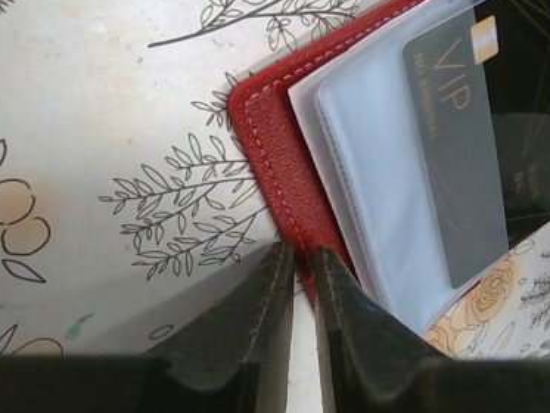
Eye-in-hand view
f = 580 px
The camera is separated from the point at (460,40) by 14.8 centimeters.
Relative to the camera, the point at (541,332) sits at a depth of 24.6 centimeters.
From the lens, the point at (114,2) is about 11.0 centimeters away.
